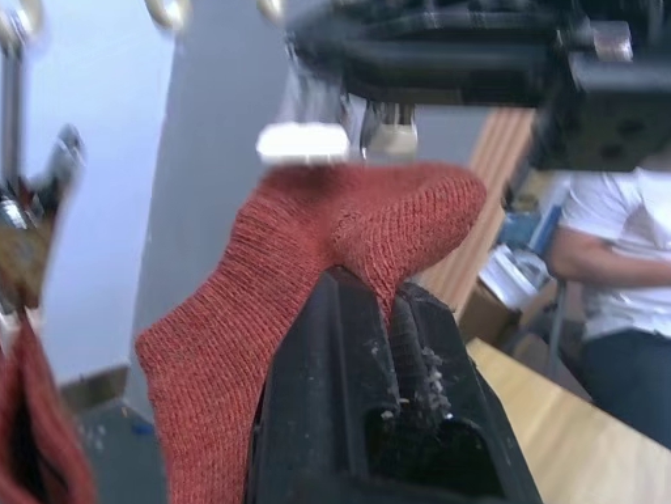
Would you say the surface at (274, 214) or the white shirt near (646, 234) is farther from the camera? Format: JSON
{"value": "white shirt near (646, 234)"}
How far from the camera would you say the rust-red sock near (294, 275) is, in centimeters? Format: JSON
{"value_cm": 11.1}
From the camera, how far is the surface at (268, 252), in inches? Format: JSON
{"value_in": 4.6}
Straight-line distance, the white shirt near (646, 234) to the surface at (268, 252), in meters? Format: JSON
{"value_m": 1.012}
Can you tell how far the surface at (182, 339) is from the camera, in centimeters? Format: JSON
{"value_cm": 11.0}
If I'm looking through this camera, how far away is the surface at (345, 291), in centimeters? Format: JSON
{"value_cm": 7.8}
